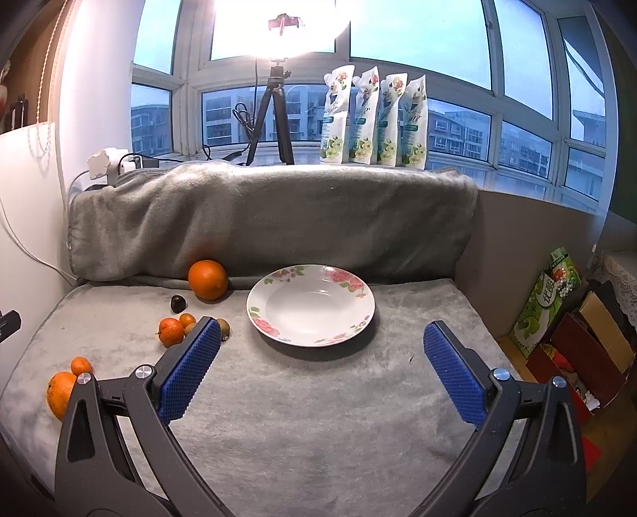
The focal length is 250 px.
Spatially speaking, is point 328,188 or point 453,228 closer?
point 328,188

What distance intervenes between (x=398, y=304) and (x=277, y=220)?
0.753ft

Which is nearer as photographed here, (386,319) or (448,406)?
(448,406)

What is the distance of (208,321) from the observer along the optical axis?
0.099m

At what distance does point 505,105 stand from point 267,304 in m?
1.553

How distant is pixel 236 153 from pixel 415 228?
0.390 m

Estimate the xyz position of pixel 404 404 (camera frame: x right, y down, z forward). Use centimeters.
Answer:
(9.0, 16.4, 21.5)

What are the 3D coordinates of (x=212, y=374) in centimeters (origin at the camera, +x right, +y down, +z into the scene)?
(-13.0, 14.8, 24.6)

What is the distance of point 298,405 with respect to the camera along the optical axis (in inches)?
8.62

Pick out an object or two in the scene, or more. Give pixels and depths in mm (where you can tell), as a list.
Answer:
- rolled grey blanket (271, 215): 359 mm
- ring light (280, 119)
- empty floral plate (311, 304): 367 mm

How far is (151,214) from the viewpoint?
0.330 m

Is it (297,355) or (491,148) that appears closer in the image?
(297,355)

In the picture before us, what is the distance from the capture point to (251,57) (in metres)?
0.802

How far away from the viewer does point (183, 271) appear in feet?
1.293

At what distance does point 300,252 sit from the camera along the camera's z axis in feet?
1.312

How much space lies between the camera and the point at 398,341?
30.3 centimetres

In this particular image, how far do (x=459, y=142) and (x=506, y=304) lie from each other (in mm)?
954

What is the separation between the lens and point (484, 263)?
0.447 meters
